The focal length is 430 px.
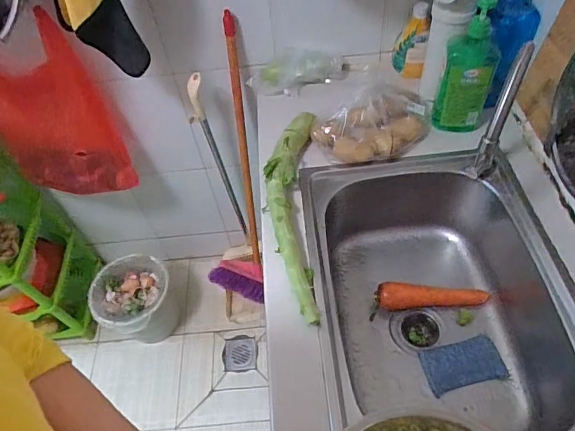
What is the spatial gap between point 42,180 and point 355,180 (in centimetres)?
78.5

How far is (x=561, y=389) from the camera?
729 mm

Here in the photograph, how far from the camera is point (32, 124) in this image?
1.031 metres

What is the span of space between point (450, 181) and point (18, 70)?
0.965 meters

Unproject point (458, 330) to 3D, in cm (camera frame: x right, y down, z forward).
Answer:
(33.8, 22.6, 85.2)

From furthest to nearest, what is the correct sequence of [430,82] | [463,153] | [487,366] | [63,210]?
[63,210], [430,82], [463,153], [487,366]

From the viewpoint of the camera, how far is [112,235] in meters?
1.517

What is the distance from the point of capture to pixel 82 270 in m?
1.613

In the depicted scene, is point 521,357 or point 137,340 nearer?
point 521,357

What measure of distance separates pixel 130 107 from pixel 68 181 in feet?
0.809

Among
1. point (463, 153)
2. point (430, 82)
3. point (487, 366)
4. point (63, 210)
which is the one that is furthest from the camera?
point (63, 210)

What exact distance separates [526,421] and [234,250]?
3.508ft

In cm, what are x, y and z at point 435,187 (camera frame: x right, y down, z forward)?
(31.5, -5.9, 92.2)

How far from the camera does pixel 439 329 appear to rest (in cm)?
86.5

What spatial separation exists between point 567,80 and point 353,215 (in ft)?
1.483

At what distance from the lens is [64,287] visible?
1.412 meters

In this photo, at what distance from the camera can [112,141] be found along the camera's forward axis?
41.77 inches

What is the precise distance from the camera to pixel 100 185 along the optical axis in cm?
112.4

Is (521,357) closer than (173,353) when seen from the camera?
Yes

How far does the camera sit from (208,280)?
150.6 centimetres

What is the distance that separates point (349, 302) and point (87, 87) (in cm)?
72.7

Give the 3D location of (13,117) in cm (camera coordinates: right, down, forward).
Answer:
(-64.0, -23.0, 102.5)

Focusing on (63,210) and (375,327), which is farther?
(63,210)
